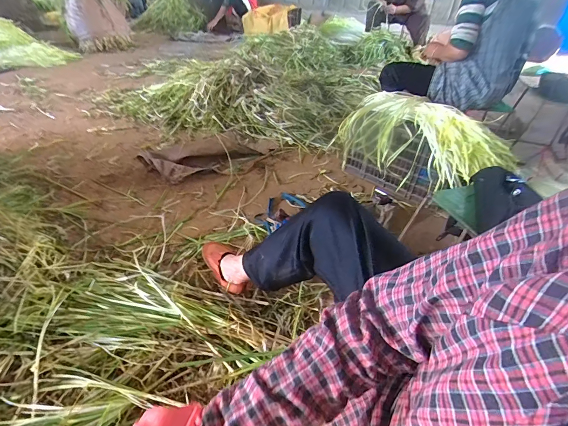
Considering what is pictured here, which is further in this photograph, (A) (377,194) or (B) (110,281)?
(A) (377,194)

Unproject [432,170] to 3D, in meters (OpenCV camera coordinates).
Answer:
(0.548, -0.159, 1.187)

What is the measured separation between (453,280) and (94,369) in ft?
2.492

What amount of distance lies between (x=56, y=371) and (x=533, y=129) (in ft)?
7.042

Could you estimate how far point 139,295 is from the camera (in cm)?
81.9

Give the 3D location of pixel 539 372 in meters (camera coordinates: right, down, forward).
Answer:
(0.144, 0.090, 0.181)

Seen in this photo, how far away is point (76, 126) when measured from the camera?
1.618 m

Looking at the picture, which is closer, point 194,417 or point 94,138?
point 194,417

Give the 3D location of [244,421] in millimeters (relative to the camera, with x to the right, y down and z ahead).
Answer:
(-40, 207, 318)

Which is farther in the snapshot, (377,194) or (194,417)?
(377,194)

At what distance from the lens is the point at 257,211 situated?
4.004 ft

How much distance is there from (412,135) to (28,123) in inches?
72.67

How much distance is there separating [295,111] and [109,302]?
1.281 m

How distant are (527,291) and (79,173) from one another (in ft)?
4.929

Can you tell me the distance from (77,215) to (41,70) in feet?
5.713

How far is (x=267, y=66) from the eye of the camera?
1766 mm

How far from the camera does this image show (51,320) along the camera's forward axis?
0.747 meters

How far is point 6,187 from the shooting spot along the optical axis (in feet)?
3.867

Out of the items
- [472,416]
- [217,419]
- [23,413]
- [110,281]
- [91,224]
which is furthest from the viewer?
[91,224]

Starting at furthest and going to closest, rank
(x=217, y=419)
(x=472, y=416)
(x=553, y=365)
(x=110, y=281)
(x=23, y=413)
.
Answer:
(x=110, y=281)
(x=23, y=413)
(x=217, y=419)
(x=472, y=416)
(x=553, y=365)

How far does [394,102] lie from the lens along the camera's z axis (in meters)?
1.313

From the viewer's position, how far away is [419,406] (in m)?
0.250

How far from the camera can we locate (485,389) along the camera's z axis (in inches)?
8.08
